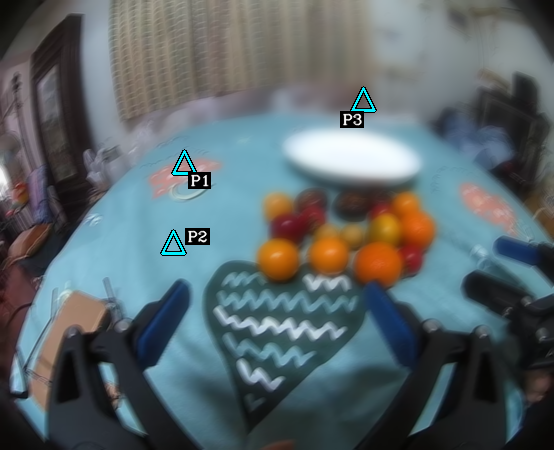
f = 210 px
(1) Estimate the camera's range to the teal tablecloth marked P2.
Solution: Approximately 234 millimeters.
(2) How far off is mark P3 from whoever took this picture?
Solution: Approximately 1048 millimeters.
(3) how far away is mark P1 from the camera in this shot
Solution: Approximately 397 millimeters.
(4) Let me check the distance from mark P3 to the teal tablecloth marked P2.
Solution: Approximately 1275 millimeters.
